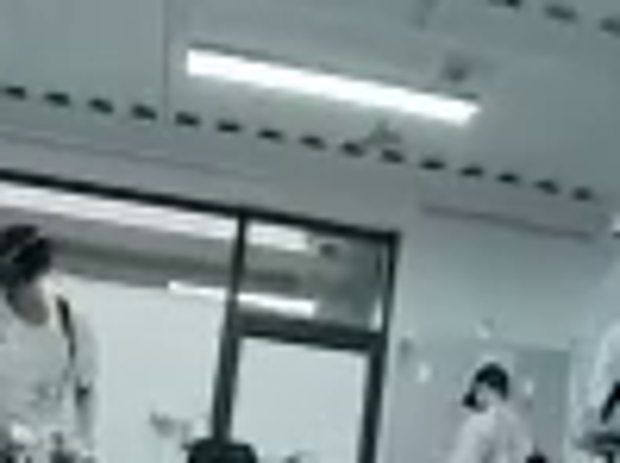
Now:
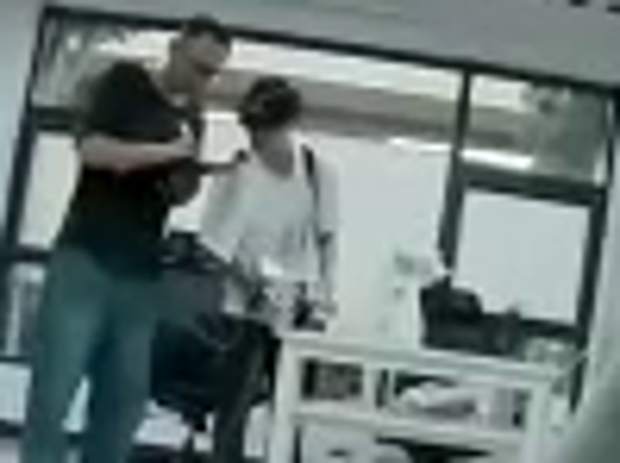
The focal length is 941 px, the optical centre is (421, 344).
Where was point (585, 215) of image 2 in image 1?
[365, 363]
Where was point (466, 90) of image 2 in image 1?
[242, 235]
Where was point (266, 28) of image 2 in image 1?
[33, 170]
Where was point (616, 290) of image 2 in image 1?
[397, 440]
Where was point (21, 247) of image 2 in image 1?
out of view
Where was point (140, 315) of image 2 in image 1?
out of view
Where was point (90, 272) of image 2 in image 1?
out of view
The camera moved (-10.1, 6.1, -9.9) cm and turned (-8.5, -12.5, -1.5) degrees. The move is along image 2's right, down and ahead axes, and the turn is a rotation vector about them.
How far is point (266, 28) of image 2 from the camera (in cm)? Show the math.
Same point in image 1: (33, 170)
Lens distortion: too large to triangulate
Depth by eye ~ 507.0 cm
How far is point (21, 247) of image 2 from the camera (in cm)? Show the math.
Same point in image 1: out of view, so can't triangulate
Depth by eye ~ 511.5 cm
